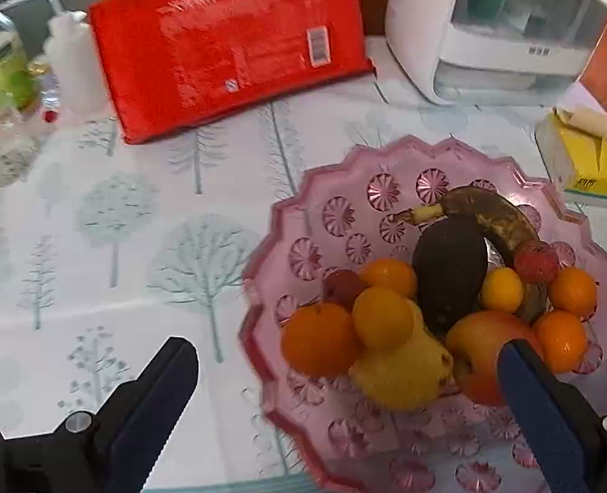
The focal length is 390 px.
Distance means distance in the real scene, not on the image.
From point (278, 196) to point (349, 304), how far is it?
14.0 cm

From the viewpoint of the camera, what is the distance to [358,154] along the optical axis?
280mm

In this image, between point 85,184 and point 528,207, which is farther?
point 85,184

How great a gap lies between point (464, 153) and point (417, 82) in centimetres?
15.7

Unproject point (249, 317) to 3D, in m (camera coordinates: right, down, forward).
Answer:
(-0.031, 0.040, 0.215)

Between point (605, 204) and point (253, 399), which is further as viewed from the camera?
point (605, 204)

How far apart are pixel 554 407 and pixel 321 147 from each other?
33.9 cm

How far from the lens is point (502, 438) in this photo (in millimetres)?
211

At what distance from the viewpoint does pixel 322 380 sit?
0.230 m

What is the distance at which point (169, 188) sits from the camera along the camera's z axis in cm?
34.8

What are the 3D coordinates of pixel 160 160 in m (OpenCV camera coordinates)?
(-0.147, -0.086, 0.367)

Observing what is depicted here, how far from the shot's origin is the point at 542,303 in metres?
0.244

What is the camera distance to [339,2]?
34.9 cm

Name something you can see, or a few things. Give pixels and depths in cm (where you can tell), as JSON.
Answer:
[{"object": "pink scalloped fruit plate", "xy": [346, 213], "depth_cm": 28.4}, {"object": "yellow tissue box", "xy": [597, 169], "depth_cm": 31.0}, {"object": "dark avocado", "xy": [449, 273], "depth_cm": 25.2}, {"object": "red apple", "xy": [478, 351], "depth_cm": 21.3}, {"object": "browned banana", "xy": [496, 213], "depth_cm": 26.5}, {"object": "glass", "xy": [5, 159]}]

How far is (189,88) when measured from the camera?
1.116 ft

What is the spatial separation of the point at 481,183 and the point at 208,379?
26.3cm

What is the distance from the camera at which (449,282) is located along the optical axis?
251mm

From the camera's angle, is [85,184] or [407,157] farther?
[85,184]
